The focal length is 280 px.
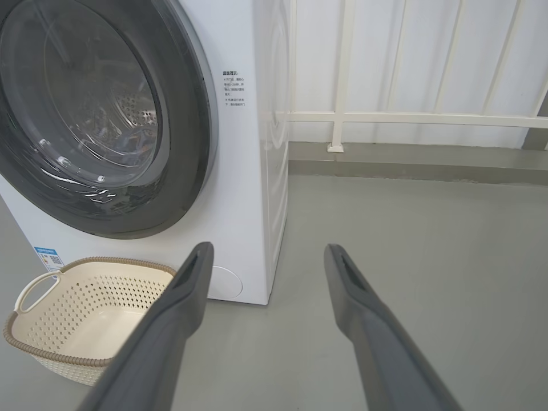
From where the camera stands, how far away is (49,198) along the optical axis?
1.641 feet

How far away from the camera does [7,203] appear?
56.3cm

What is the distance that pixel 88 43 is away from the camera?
391 mm

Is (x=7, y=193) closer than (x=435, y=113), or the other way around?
(x=7, y=193)

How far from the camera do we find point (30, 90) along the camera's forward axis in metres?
0.456

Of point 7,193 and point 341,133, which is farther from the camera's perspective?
point 341,133

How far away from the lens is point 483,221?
35.35 inches

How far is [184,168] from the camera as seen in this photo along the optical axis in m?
0.414

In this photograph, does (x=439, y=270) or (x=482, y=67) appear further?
(x=482, y=67)

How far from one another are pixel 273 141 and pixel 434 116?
908 mm

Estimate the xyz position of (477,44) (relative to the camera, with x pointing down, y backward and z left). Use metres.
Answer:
(-0.585, -1.019, -0.741)

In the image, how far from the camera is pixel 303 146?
126.9 centimetres

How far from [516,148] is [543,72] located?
325mm

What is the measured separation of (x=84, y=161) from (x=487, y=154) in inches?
56.89

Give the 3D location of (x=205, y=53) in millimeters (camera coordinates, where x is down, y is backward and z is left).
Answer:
(-204, -369, 91)

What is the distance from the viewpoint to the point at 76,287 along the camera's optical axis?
0.579m

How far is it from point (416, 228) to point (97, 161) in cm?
87.0

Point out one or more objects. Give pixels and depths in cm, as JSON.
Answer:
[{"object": "white railing", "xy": [437, 116], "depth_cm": 113.6}]
